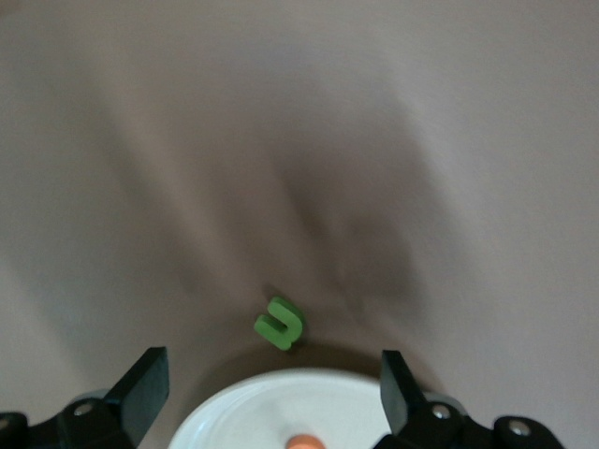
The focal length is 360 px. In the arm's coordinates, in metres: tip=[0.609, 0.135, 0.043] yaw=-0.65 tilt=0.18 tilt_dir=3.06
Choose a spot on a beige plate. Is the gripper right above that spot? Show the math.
Beige plate: at (234, 412)
Spot straight below the gripper: (292, 319)
Gap right in the picture ~ -0.036 m
Gap up in the picture ~ -0.063 m
Picture right, in the arm's axes = (cos(yaw), sin(yaw)) = (cos(-0.65), sin(-0.65)) = (0.796, -0.605)
Picture up, in the arm's axes = (-sin(yaw), cos(yaw)) = (0.605, 0.796)
Move = gap right * picture right + gap up * picture up = -0.036 * (0.796, -0.605) + (-0.063) * (0.605, 0.796) = (-0.067, -0.028) m
New position = tip + move = (0.609, 0.135) + (-0.067, -0.028) = (0.542, 0.107) m
Length of the move = sqrt((-0.067)**2 + (-0.028)**2) = 0.073 m
Lined up (within 0.02 m)? 0.073 >= 0.02, so no
